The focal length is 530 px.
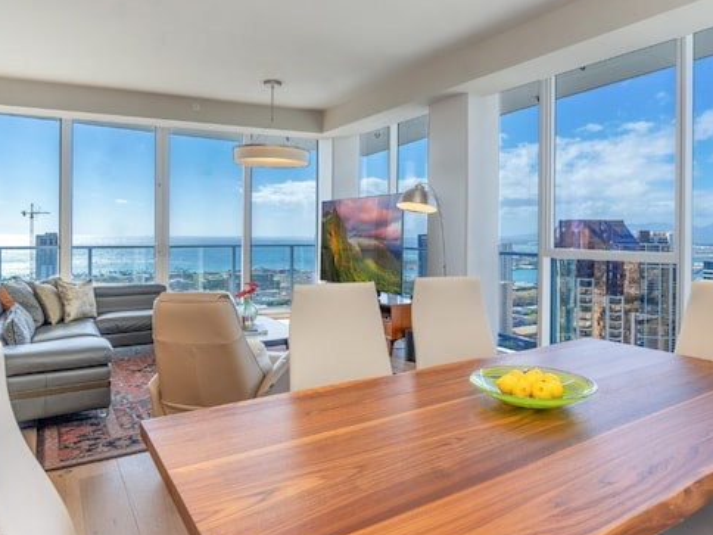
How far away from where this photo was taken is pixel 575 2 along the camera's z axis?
3.47 m

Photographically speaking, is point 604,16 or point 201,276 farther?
point 201,276

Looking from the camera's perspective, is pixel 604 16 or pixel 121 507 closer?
pixel 121 507

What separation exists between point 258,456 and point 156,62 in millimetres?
4634

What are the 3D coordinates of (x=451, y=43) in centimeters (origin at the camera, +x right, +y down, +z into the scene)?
(79, -184, 433)

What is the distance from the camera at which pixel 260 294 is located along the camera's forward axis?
293 inches

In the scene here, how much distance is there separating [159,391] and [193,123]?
4190 mm

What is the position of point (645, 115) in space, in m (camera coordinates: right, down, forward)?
(2.15, -1.13, 3.83)

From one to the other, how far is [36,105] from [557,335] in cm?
561

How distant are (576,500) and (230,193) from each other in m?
6.63

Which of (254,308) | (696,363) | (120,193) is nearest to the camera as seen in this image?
(696,363)

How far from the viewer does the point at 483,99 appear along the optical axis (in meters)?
4.85

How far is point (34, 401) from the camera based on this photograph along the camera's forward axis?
11.0ft

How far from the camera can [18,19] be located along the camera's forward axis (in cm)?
403

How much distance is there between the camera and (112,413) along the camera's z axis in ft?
12.3

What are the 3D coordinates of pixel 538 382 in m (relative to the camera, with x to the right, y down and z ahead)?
(0.55, 0.35, 1.57)

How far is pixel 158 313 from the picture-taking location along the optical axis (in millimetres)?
2761

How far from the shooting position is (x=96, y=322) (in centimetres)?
533

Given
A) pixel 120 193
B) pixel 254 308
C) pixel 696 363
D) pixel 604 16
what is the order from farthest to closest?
1. pixel 120 193
2. pixel 254 308
3. pixel 604 16
4. pixel 696 363

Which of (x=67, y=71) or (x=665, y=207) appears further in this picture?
(x=67, y=71)

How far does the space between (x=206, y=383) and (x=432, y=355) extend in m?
1.22

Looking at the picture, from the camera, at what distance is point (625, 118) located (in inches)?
157

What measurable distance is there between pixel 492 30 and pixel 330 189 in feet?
12.6
